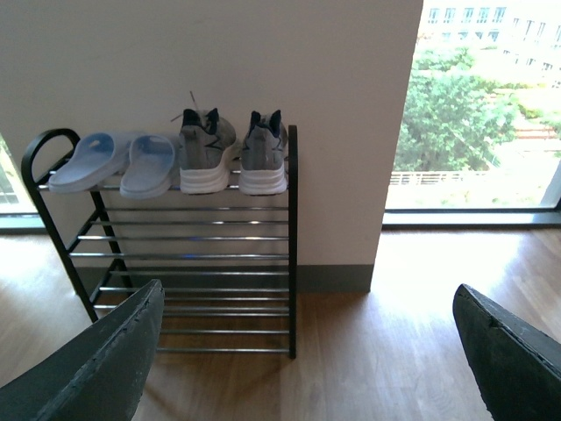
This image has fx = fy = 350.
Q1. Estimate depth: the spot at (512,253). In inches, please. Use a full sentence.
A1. The depth of the spot at (512,253) is 48.4 in.

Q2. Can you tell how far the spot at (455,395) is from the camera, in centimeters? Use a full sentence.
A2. Measured from the camera, the spot at (455,395) is 80.4 cm away.

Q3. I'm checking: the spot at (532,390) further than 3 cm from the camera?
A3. yes

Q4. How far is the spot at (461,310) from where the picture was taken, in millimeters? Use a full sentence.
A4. The range from the camera to the spot at (461,310) is 96 mm.

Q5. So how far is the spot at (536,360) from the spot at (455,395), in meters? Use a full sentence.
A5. The Euclidean distance from the spot at (536,360) to the spot at (455,395) measures 0.903 m.

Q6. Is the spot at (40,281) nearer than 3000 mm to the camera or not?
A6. yes

